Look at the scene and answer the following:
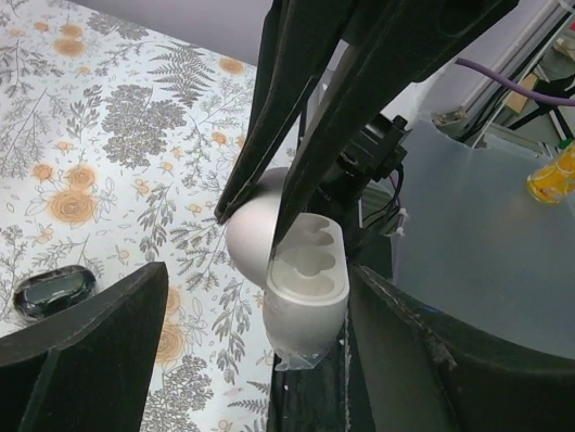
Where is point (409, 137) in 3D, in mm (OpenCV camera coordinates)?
(207, -134, 738)

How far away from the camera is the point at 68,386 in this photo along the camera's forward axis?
0.072 metres

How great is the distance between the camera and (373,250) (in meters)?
0.544

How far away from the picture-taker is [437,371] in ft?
0.252

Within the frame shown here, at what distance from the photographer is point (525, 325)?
1.844ft

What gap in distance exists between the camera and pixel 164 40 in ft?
2.170

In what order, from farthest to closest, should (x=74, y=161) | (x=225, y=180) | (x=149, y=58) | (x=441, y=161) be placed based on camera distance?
(x=441, y=161) → (x=149, y=58) → (x=225, y=180) → (x=74, y=161)

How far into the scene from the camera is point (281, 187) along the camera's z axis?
4.95 inches

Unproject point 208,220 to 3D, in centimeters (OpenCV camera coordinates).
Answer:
(-9.0, 0.6, 48.1)

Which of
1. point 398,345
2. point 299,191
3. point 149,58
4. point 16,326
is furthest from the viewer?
point 149,58

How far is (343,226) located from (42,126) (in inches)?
14.96

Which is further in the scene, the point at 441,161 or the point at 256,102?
the point at 441,161

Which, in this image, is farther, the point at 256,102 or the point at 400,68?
the point at 256,102

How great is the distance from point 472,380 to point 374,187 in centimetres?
57.2

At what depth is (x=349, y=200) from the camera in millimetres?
558

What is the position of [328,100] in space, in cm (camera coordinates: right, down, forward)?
(1.0, -3.0, 11.2)

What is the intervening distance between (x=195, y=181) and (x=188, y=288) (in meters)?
0.144

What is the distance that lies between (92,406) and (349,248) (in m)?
0.461

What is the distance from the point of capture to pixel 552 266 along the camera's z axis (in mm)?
658

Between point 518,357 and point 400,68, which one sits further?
point 400,68

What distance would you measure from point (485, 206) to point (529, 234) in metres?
0.080

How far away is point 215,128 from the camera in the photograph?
0.579 m

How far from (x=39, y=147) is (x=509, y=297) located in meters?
0.616
